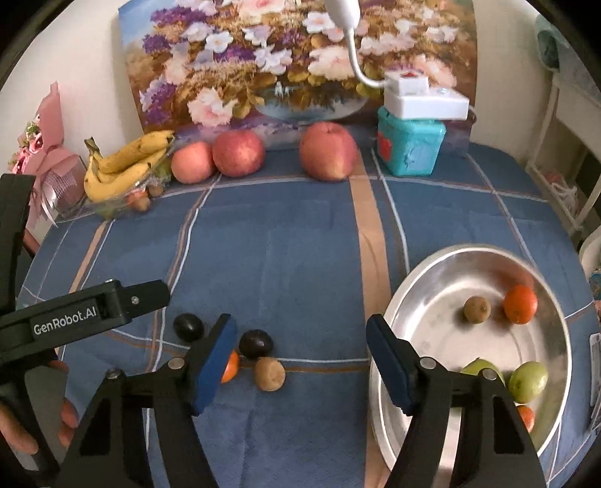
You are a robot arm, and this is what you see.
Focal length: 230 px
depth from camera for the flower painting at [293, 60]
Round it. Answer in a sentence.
It's 23 centimetres away.
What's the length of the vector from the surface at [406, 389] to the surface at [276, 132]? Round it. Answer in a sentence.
I get 36 centimetres.
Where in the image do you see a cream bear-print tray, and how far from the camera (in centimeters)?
I can't see the cream bear-print tray here.
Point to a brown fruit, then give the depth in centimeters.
[477, 309], 15 centimetres
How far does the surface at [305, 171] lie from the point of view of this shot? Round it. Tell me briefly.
Maybe 28 centimetres.
